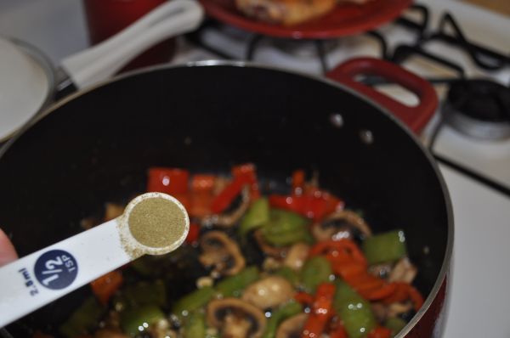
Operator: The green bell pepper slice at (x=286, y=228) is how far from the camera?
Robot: 62.1 cm
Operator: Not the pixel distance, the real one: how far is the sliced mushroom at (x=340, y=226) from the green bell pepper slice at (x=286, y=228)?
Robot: 3.7 cm
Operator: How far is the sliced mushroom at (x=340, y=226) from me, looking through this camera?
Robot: 62.5 cm
